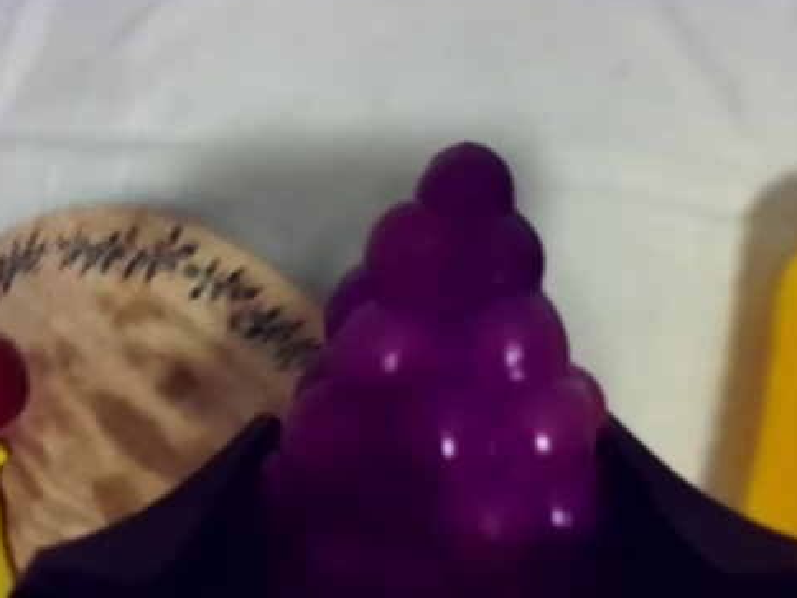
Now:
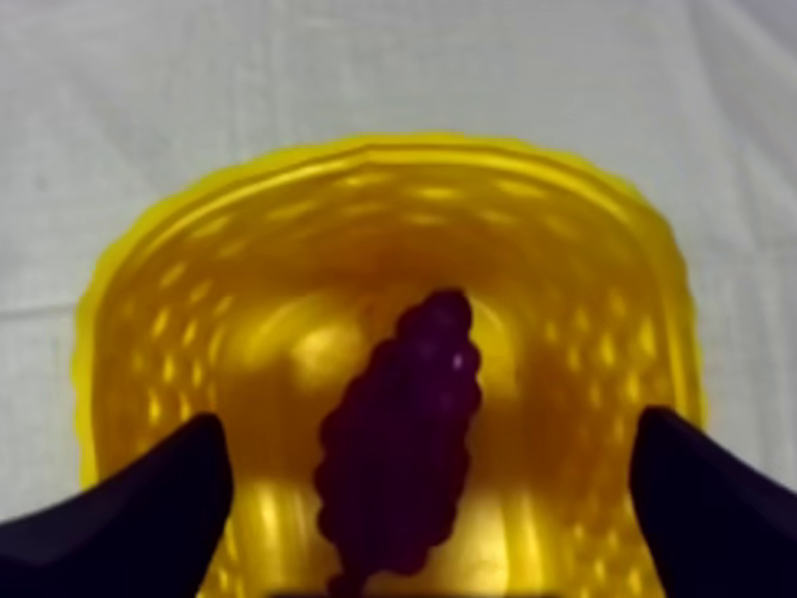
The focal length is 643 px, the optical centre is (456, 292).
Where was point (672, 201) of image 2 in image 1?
out of view
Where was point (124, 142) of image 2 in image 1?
[701, 70]
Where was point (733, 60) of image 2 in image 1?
out of view
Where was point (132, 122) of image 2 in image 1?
[708, 55]
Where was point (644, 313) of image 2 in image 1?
out of view
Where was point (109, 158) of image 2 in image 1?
[688, 79]
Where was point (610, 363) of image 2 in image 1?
out of view
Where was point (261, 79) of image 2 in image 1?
out of view
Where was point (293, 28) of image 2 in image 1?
out of view
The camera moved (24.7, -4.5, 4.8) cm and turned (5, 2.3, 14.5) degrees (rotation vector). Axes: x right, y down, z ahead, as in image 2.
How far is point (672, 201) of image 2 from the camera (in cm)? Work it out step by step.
Same point in image 1: out of view, so can't triangulate
Depth by eye ≈ 29.6 cm
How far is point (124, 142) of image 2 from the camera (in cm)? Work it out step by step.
Same point in image 1: (701, 70)
Lens distortion: too large to triangulate
Depth by eye ≈ 27.3 cm
